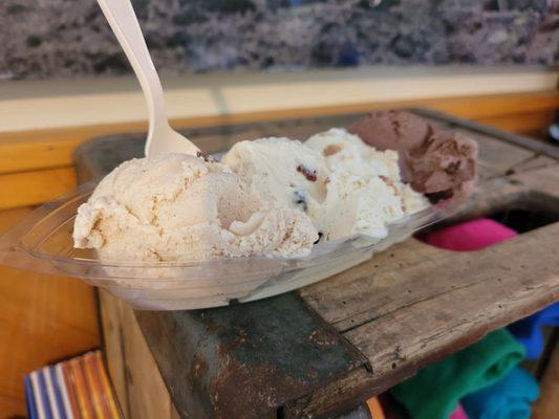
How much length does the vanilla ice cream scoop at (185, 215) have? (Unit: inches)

My estimate is 3.2 inches.

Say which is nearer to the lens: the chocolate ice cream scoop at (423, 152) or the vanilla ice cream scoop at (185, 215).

Pretty sure it's the vanilla ice cream scoop.

